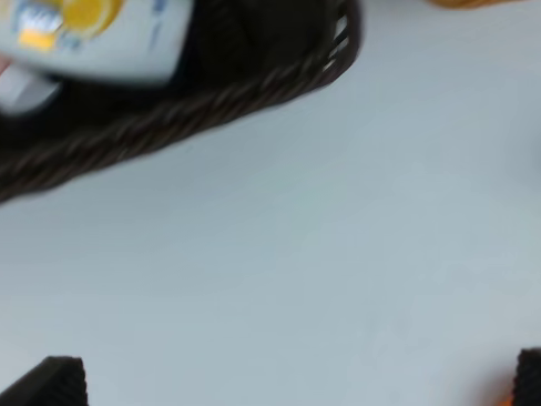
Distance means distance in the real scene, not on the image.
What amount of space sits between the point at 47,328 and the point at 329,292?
16.0cm

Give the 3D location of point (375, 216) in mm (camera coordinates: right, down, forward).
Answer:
(61, 8, 393)

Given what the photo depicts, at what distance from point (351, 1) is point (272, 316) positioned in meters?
0.180

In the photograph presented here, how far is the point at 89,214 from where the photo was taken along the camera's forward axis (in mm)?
375

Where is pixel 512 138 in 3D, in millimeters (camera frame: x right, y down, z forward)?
(142, -38, 397)

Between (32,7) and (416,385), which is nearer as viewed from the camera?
(32,7)

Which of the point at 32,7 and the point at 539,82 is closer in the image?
the point at 32,7

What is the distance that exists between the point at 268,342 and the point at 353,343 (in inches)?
1.96

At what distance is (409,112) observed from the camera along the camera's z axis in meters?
0.390

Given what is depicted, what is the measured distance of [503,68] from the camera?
39.3 centimetres

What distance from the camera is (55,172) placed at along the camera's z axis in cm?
28.4

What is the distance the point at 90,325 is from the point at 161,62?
5.93 inches

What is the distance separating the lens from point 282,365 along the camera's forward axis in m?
0.392

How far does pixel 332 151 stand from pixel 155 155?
10.0 cm

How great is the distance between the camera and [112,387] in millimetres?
383

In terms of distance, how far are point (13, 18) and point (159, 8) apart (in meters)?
0.069

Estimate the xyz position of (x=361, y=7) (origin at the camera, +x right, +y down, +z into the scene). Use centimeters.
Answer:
(5.2, -11.2, 38.6)

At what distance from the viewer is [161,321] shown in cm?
38.3

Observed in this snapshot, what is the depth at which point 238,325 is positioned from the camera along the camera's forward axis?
1.272 ft

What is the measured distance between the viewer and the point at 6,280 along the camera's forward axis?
0.372m

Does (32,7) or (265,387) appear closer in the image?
(32,7)
